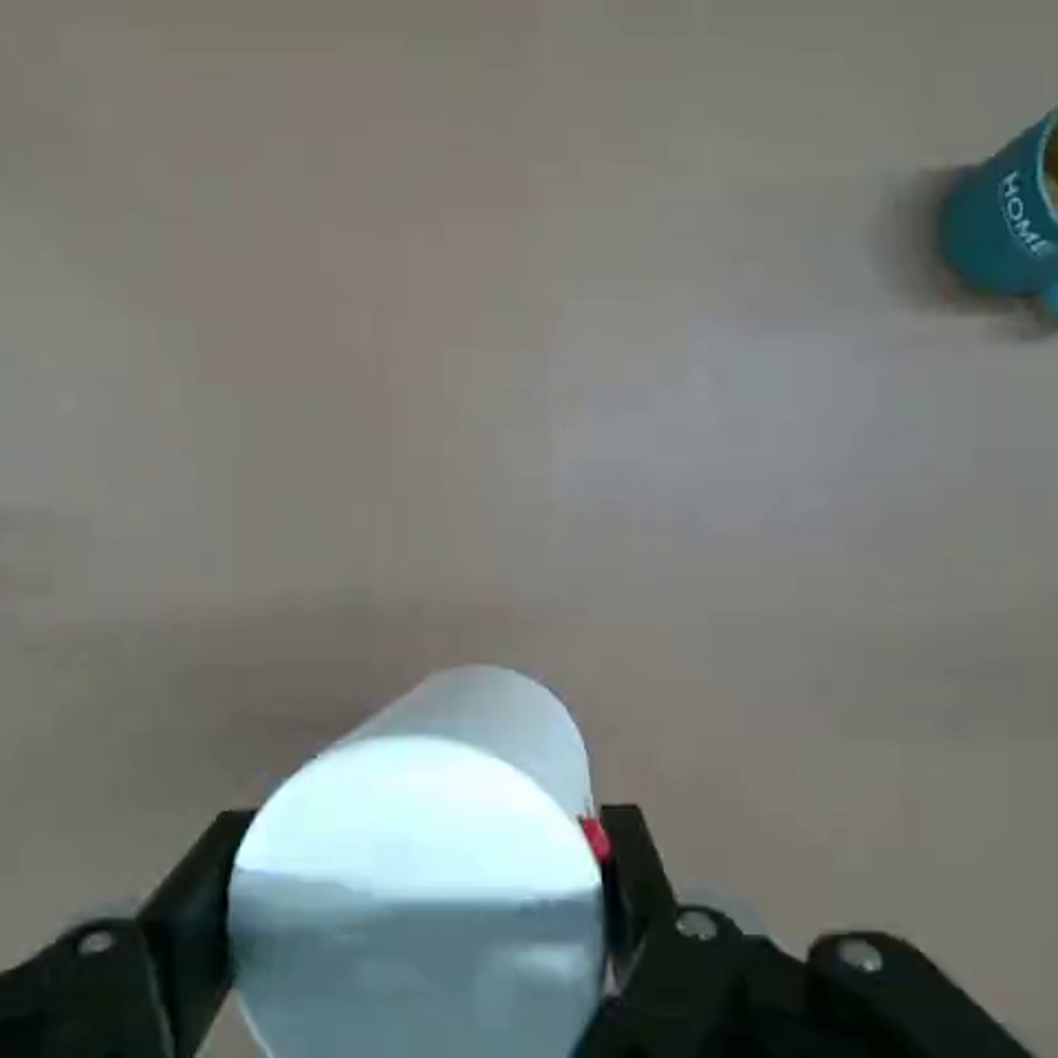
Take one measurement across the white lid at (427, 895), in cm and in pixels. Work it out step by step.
True size ≈ 5.4 cm
Edge pixels: (230, 895), (600, 895)
Size in the image = 600 - 230 = 370 px
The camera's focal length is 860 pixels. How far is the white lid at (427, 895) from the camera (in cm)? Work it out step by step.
Depth = focal length · true size / size in the image = 860 · 5.4 / 370 = 12.6 cm
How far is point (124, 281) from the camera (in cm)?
49.0
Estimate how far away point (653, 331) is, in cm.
48.0
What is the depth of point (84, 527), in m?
0.495
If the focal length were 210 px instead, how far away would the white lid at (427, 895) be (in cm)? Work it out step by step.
Depth = focal length · true size / size in the image = 210 · 5.4 / 370 = 3.1 cm
